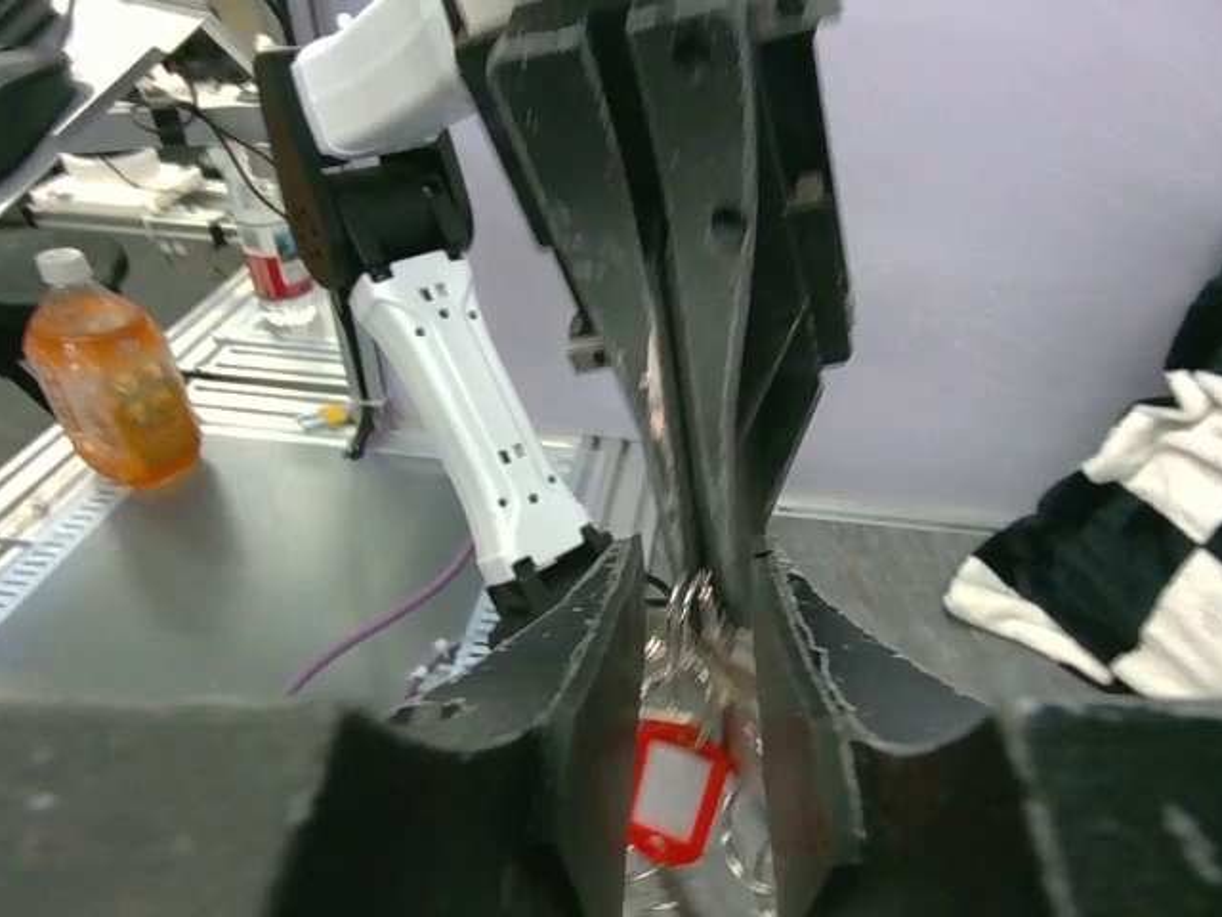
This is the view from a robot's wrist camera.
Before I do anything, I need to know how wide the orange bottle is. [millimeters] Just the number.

100

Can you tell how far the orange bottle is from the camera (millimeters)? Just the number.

642

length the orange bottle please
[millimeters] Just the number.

204

